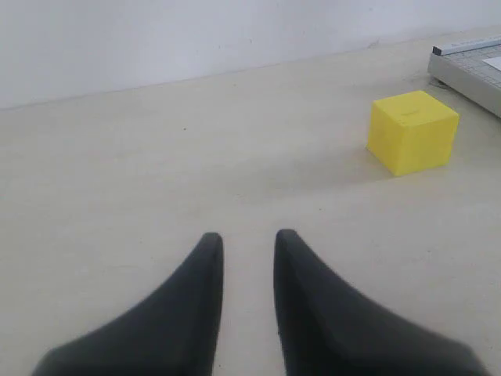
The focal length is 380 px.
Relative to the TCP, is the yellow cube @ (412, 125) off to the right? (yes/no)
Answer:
Yes.
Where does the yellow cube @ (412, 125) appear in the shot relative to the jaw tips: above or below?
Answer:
Above.
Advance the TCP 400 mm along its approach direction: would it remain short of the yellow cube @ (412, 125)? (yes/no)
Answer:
No.
